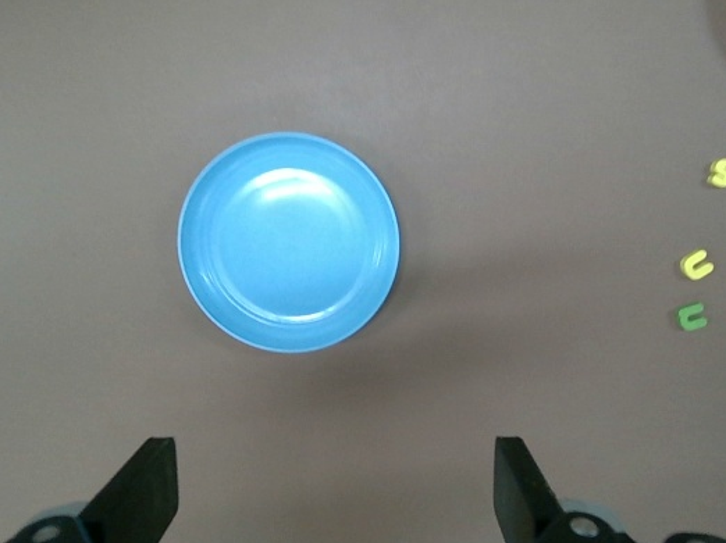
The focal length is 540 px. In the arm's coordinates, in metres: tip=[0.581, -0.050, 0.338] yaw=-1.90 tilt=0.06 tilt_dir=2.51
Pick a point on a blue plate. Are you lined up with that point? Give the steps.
Blue plate: pixel (288, 225)
Spot straight below the gripper: (367, 258)
Gap right in the image ≈ -0.073 m
Gap up in the image ≈ 0.031 m
Image right, in the arm's axes = (cos(yaw), sin(yaw)) = (cos(-1.90), sin(-1.90)) = (-0.323, -0.946)
Image up, in the arm's axes = (-sin(yaw), cos(yaw)) = (0.946, -0.323)
Move = gap right × image right + gap up × image up = -0.073 × (-0.323, -0.946) + 0.031 × (0.946, -0.323) = (0.053, 0.059) m
Target = tip + move = (0.581, -0.050) + (0.053, 0.059) = (0.634, 0.009) m
Length of the move = √(0.053² + 0.059²) = 0.079 m
Lined up (within 0.02 m)? 0.079 ≥ 0.02, so no
